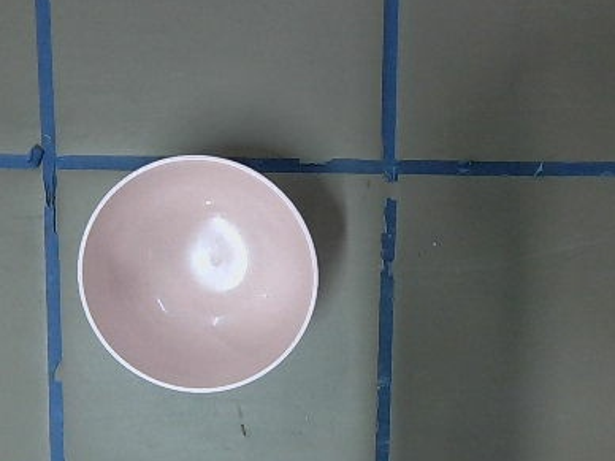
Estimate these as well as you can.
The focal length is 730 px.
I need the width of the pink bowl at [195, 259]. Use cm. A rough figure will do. 15 cm
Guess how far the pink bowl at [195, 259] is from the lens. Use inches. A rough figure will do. 20 in
